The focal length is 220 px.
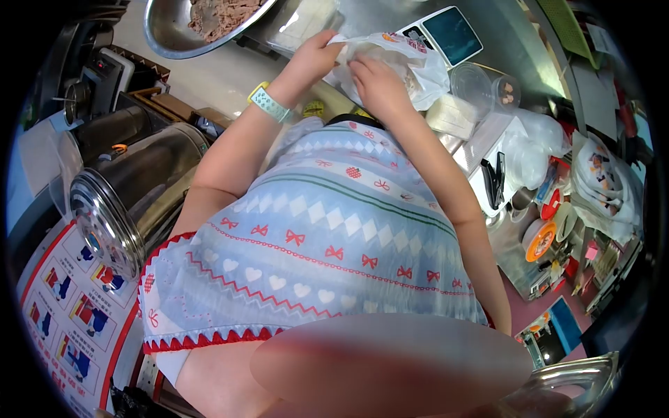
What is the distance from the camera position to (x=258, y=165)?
0.994 feet

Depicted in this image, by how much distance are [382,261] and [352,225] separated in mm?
46

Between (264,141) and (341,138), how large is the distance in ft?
0.474

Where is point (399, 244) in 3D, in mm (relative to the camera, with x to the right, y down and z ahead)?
(68, 34, 209)

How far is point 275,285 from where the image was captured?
162 mm

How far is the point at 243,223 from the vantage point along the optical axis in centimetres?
19.8

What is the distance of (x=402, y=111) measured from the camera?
310 mm

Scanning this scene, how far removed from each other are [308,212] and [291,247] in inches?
1.54

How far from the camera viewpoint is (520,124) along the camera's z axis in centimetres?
36.0

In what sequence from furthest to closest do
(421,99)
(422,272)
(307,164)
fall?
(421,99), (307,164), (422,272)

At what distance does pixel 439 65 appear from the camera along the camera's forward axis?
0.289m

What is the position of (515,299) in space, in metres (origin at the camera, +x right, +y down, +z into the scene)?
(1.332, 0.645, 1.033)

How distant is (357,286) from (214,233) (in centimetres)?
14.0

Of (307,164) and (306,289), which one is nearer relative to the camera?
(306,289)

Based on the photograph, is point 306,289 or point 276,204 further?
point 276,204

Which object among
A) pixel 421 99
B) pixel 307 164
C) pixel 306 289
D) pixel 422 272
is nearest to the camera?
pixel 306 289

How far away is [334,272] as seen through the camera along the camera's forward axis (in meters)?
0.183

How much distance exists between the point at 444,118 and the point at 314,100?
890mm

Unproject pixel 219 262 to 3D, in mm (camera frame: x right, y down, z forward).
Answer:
(-97, 44, 160)

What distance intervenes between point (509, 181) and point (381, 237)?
19.06 inches

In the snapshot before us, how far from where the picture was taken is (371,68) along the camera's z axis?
303 mm

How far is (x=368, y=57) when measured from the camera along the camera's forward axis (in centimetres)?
30.5

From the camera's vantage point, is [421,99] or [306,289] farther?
[421,99]
